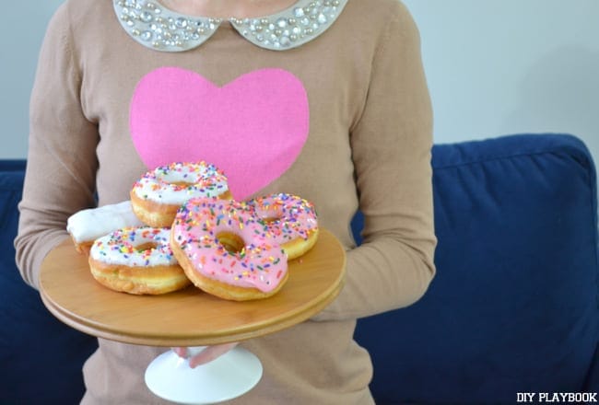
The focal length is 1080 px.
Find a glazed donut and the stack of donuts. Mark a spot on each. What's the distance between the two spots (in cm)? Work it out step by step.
Glazed donut: at (227, 250), depth ~ 106.5 cm
Stack of donuts: at (193, 237), depth ~ 100.7 cm
Gap in the image plane ~ 3.1 cm
Depth gap = 106.5 - 100.7 = 5.8 cm
Straight-line distance = sqrt(gap in the image plane**2 + depth gap**2) = sqrt(3.1**2 + 5.8**2) = 6.6 cm
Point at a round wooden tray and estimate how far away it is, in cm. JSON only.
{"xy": [189, 303], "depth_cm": 98.9}
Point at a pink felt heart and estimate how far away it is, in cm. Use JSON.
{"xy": [222, 122], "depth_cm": 121.8}
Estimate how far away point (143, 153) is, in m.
1.228
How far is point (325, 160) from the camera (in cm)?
122.9
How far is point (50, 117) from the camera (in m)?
1.290
